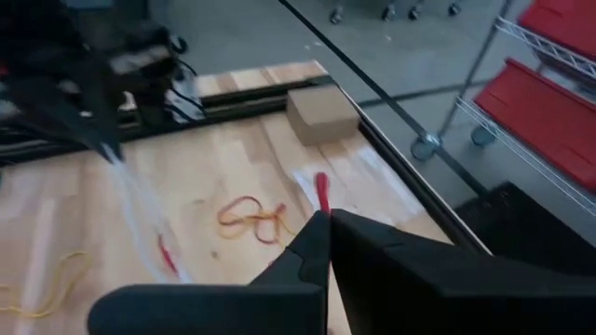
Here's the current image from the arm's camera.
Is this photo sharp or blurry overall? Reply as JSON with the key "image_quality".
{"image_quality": "blurry"}
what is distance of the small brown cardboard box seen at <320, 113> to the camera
0.55 meters.
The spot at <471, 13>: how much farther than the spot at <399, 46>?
0.68 meters.
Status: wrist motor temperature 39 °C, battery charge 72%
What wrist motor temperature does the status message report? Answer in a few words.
39 °C
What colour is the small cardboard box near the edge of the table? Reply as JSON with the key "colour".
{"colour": "brown"}
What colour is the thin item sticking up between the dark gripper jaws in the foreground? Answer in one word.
Red
